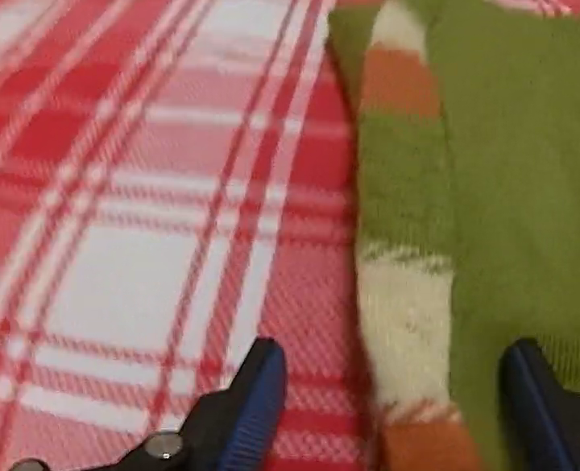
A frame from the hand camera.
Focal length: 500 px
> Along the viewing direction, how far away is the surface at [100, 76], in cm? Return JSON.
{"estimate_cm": 21.3}
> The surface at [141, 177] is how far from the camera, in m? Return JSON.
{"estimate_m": 0.174}
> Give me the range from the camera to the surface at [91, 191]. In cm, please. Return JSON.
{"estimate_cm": 16.9}
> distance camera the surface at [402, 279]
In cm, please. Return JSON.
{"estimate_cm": 11.1}
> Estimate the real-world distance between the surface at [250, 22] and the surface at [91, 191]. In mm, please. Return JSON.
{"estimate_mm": 127}
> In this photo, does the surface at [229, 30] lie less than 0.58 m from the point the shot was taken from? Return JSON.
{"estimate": true}
